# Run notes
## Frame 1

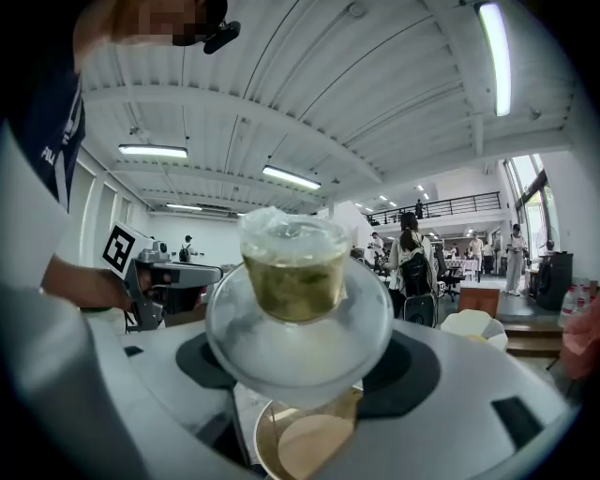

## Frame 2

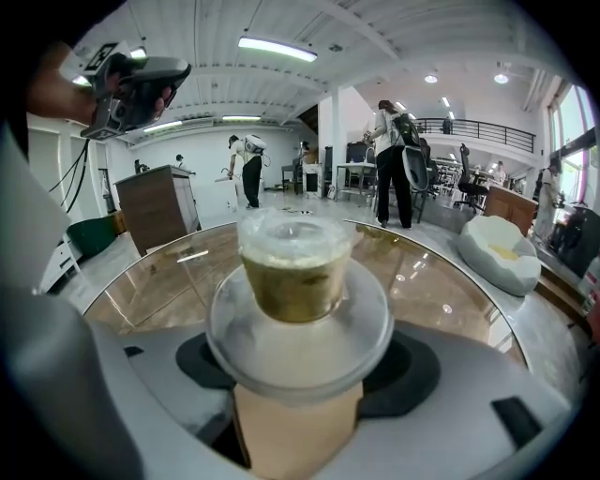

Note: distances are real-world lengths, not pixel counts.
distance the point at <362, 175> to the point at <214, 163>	5.11 meters
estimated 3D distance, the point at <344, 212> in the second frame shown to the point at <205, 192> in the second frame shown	2.51 meters
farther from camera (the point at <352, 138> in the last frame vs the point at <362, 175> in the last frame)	The point at <352, 138> in the last frame
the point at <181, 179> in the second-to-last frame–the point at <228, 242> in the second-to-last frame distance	2.93 meters
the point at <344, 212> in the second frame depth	2.24 meters
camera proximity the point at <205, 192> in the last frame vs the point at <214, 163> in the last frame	The point at <205, 192> in the last frame
